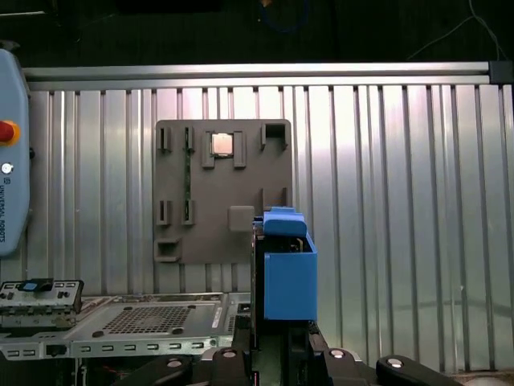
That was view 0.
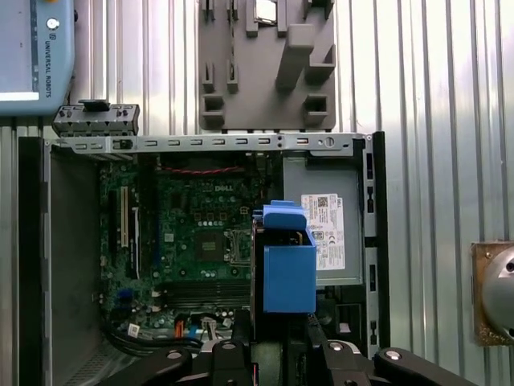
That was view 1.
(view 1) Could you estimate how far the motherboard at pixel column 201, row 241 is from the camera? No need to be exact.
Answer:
18 in
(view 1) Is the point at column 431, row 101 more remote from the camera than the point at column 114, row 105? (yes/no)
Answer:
Yes
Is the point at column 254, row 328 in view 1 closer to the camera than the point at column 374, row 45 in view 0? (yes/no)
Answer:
Yes
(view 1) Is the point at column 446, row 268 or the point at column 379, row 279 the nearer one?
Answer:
The point at column 379, row 279
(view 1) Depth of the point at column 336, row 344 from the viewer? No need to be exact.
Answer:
4 in
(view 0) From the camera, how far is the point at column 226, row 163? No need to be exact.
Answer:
19 in
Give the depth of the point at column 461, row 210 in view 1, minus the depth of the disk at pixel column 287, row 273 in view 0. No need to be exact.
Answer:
15 in
